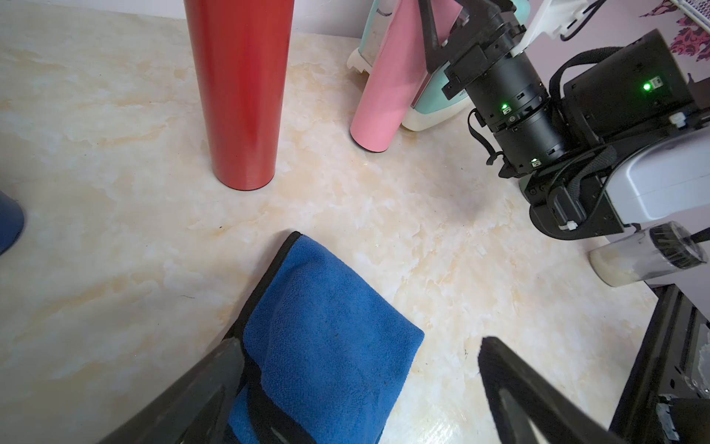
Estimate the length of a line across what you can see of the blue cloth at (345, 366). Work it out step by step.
Physical size ≈ 13.4 cm
Endpoints: (263, 295), (392, 406)
Size in the image = √((392 - 263)² + (406 - 295)²) = 170 px
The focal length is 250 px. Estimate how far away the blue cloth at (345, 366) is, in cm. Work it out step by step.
Depth = focal length · physical size / size in the image = 250 · 13.4 / 170 = 19.7 cm
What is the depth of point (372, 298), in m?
0.238
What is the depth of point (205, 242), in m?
0.231
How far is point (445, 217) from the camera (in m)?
0.362
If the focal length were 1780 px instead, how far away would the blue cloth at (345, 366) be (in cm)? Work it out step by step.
Depth = focal length · physical size / size in the image = 1780 · 13.4 / 170 = 140.3 cm
